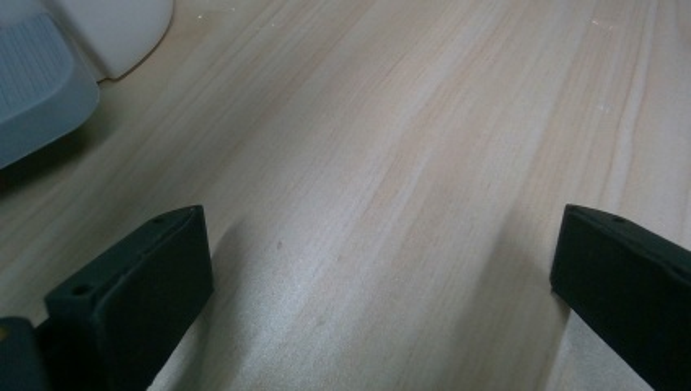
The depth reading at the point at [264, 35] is 14.2 cm.
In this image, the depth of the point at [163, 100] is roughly 12.6 cm.
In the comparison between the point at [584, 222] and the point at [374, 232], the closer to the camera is the point at [584, 222].
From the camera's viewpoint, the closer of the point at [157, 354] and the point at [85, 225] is the point at [157, 354].
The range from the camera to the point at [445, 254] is 10.1 cm.
